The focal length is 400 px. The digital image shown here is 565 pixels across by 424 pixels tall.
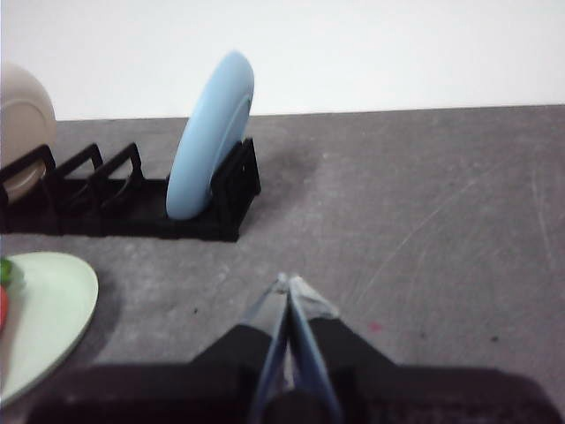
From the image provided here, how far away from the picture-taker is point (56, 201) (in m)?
0.483

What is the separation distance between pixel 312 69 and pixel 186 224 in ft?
1.437

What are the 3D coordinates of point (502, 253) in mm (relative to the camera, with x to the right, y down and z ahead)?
(206, 42, 386)

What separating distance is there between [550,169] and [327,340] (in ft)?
1.769

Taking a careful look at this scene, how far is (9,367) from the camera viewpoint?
1.063 ft

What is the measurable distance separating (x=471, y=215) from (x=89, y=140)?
680 millimetres

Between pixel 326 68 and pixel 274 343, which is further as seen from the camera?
pixel 326 68

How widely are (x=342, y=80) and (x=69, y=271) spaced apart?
56.1 cm

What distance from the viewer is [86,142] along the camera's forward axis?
755mm

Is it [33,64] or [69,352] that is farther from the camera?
[33,64]

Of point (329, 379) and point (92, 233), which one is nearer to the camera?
point (329, 379)

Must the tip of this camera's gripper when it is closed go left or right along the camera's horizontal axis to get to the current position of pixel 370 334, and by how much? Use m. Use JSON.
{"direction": "right", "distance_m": 0.065}

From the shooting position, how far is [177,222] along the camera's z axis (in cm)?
44.8

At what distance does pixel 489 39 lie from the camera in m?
0.670

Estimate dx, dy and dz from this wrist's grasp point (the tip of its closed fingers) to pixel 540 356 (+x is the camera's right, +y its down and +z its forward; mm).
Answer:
(183, 80, 157)

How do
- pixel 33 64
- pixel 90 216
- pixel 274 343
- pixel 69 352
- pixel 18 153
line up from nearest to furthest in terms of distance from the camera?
1. pixel 274 343
2. pixel 69 352
3. pixel 90 216
4. pixel 18 153
5. pixel 33 64

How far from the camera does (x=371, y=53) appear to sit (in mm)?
713

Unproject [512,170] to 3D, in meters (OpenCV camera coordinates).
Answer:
(0.289, -0.053, 0.519)

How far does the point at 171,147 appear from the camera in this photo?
695mm

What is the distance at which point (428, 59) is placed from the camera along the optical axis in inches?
27.62

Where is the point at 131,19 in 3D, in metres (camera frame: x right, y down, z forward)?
(-0.297, -0.357, 0.749)

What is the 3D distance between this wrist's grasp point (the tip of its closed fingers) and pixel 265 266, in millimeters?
275

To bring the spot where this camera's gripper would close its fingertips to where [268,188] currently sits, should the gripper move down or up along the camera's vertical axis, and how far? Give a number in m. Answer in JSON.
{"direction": "up", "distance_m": 0.056}

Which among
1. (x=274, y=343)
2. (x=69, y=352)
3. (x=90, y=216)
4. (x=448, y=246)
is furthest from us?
(x=90, y=216)

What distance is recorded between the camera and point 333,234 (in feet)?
1.447

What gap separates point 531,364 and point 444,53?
56.6 cm

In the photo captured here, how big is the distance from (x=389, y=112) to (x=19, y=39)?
750 mm
